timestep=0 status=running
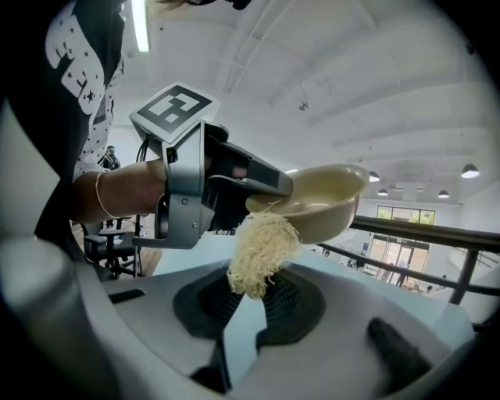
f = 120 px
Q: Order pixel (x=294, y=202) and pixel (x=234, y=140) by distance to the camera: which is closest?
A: pixel (x=294, y=202)
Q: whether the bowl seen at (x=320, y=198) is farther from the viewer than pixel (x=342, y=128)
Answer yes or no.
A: no
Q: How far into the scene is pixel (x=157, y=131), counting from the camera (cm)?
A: 6.7
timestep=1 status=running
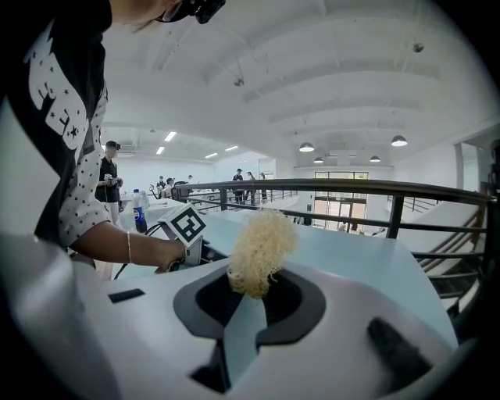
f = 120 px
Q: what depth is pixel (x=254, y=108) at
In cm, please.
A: 335.5
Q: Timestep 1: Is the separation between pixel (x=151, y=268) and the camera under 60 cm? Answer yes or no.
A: yes
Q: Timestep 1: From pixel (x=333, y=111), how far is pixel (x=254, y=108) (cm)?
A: 275.6
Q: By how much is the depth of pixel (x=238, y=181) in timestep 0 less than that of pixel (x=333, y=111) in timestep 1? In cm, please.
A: 287.0
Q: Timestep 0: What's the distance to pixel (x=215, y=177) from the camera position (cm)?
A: 10.1
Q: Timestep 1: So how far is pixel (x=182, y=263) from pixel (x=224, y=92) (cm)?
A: 381.2
